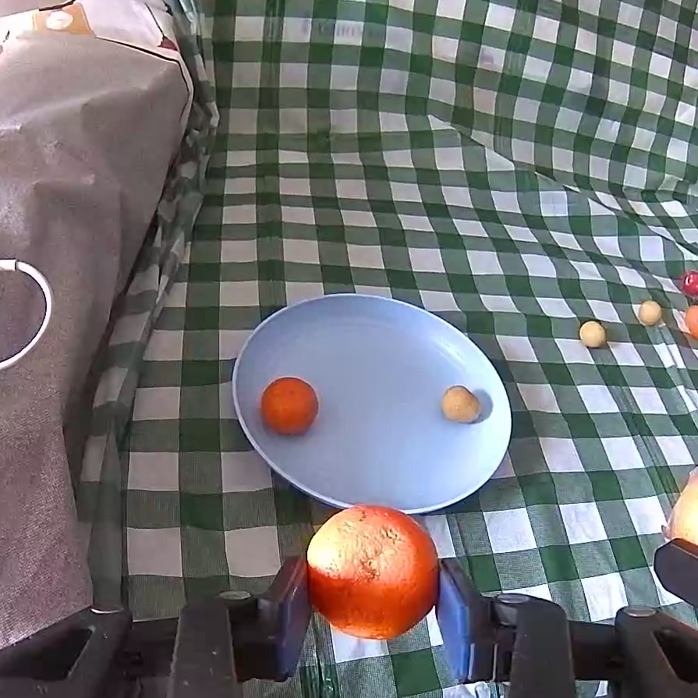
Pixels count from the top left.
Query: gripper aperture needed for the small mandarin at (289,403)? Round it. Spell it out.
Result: Four centimetres
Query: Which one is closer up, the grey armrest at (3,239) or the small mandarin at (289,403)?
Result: The grey armrest
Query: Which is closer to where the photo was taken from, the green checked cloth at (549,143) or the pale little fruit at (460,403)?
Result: The pale little fruit
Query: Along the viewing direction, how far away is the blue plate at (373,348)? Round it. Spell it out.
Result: Forty-five centimetres
